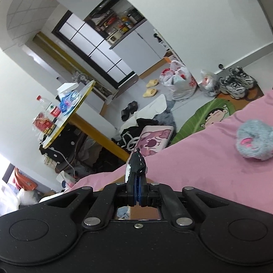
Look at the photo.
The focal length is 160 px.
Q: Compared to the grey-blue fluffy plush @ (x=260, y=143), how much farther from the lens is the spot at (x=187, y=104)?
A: 1054 mm
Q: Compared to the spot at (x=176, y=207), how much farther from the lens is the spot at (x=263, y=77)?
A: 728 mm
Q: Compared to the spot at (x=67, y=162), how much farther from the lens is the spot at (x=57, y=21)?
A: 801 mm
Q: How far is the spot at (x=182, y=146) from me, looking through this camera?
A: 415 mm
